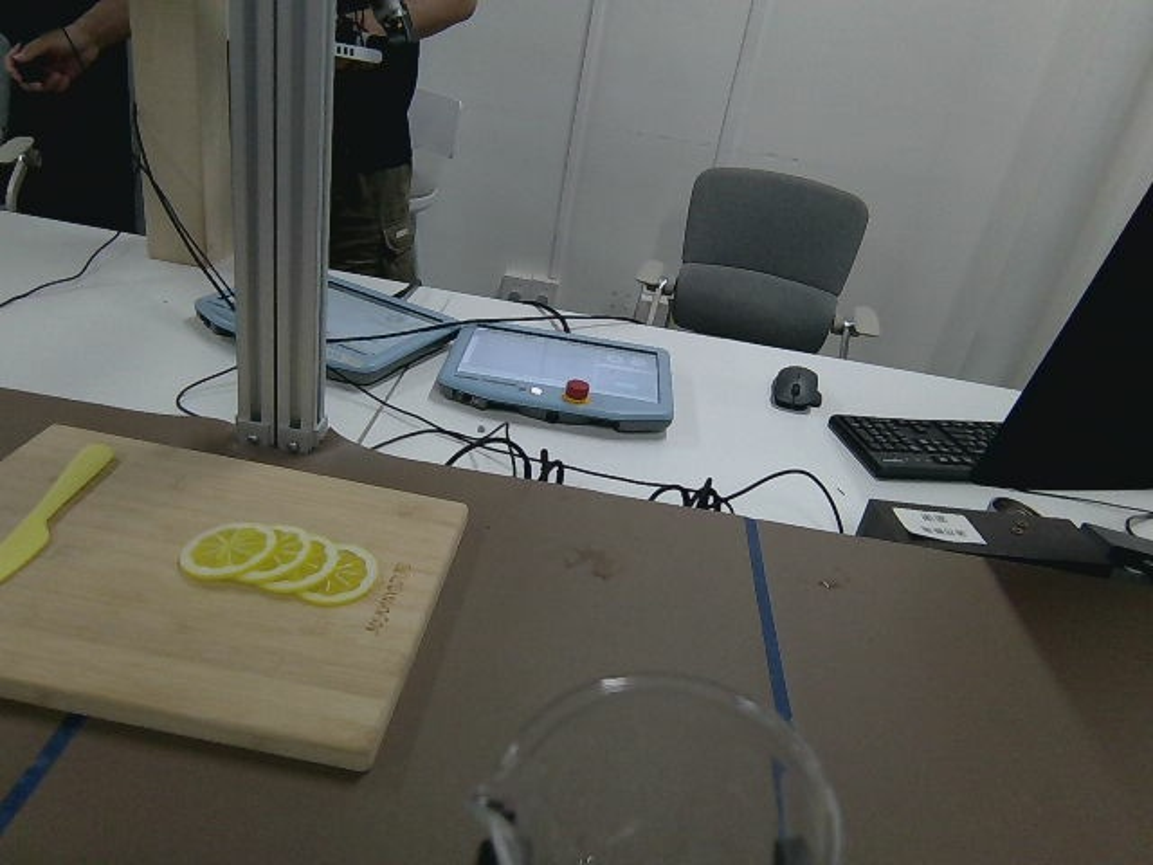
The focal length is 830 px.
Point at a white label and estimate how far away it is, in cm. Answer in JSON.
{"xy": [930, 523], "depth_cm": 82.6}
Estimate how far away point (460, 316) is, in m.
1.249
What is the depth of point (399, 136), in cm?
160.6
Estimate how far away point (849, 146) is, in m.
2.401
